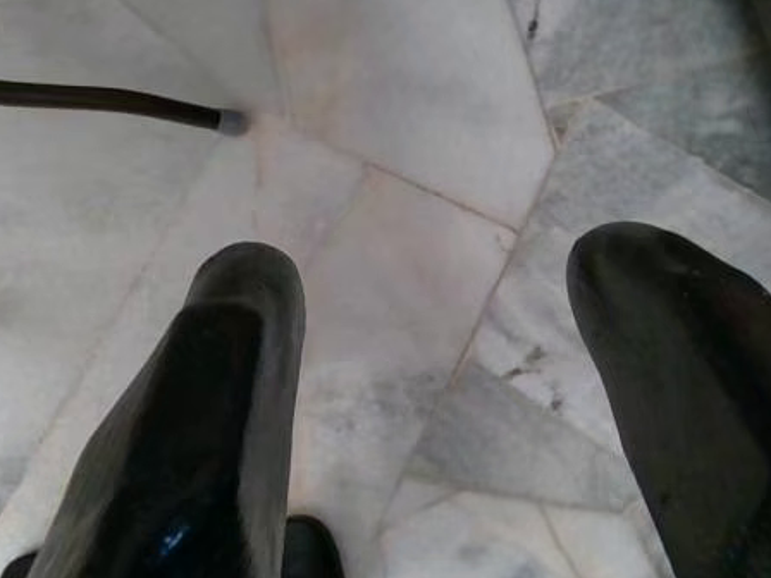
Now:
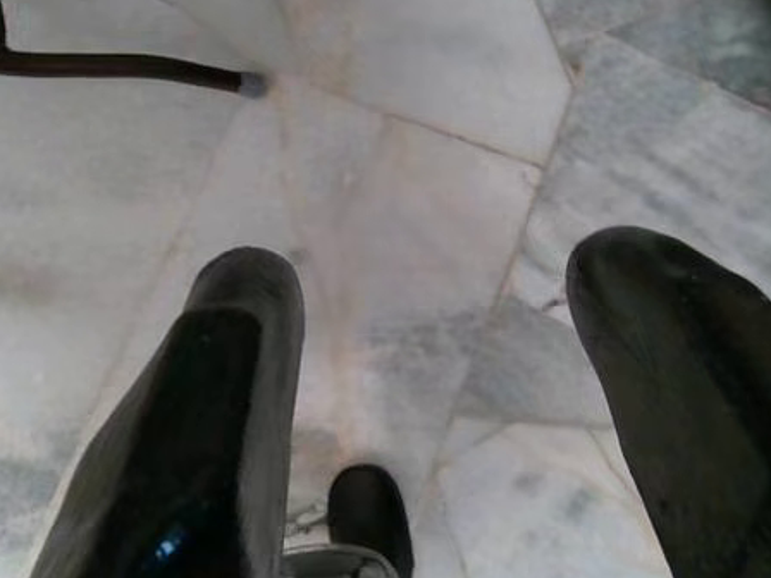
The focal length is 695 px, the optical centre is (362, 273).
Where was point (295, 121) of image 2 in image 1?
[272, 162]
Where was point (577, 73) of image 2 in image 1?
[561, 137]
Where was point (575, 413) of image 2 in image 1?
[526, 487]
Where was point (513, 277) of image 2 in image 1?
[477, 342]
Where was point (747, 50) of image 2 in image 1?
[736, 128]
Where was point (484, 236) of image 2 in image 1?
[451, 297]
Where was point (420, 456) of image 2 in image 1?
[365, 516]
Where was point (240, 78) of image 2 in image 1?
[219, 115]
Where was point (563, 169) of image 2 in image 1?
[538, 235]
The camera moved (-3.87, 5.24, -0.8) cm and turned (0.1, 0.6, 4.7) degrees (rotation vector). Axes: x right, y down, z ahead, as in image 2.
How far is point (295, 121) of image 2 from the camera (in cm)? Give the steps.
In image 1: (272, 162)
Lens distortion: small
With the camera's turn undone = (272, 162) rotated by (-0.1, -0.6, -4.7) degrees = (256, 171)
Parallax in y = 171 - 121 = 50 px
Pixels from centre = 171 - 273 = -102 px
Depth = (focal length * move down - pixels from centre * move ahead) / parallax = (695 * 5.24 - (-102) * (-0.8)) / 50 = (3641.8 - 81.6) / 50 = 3560.2 / 50 = 71.2 cm
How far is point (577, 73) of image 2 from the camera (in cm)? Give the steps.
In image 1: (561, 137)
Lens distortion: small
With the camera's turn undone = (561, 137) rotated by (-0.1, -0.6, -4.7) degrees = (541, 123)
Parallax in y = 123 - 73 = 50 px
Pixels from centre = 123 - 273 = -150 px
Depth = (focal length * move down - pixels from centre * move ahead) / parallax = (695 * 5.24 - (-150) * (-0.8)) / 50 = (3641.8 - 120) / 50 = 3521.8 / 50 = 70.4 cm
